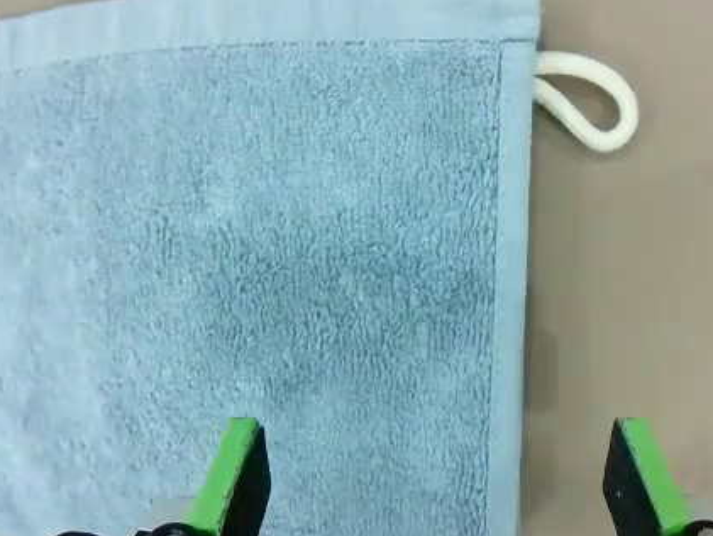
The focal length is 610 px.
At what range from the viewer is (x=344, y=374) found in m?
0.17

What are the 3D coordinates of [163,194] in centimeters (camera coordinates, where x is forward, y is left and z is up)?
(16.7, 5.5, 2.0)

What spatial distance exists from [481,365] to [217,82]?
10.2 cm

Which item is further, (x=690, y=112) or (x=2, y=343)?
(x=2, y=343)

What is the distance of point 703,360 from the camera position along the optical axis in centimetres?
15.2

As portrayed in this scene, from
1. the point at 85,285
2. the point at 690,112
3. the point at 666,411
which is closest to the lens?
the point at 690,112

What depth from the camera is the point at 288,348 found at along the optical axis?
0.555 ft

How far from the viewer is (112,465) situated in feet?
0.61

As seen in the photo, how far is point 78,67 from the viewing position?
0.16 m

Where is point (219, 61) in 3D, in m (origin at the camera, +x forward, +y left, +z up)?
(0.153, 0.037, 0.054)

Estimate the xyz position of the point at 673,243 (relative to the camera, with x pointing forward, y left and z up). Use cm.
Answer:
(14.5, -8.2, 0.6)

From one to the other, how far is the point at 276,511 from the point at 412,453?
47 mm

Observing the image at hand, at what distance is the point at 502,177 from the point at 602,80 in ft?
0.11

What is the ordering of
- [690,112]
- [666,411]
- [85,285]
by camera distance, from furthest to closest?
[85,285] > [666,411] > [690,112]

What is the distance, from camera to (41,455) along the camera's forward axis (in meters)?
0.19

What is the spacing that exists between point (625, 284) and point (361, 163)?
0.249 ft

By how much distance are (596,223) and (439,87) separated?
0.05 m

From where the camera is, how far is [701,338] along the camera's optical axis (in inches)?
5.91

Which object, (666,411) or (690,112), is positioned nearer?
(690,112)

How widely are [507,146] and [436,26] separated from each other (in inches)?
1.35

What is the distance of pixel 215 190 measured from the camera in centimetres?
16.3

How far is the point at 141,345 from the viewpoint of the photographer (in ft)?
0.59

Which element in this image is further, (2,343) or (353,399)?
(2,343)
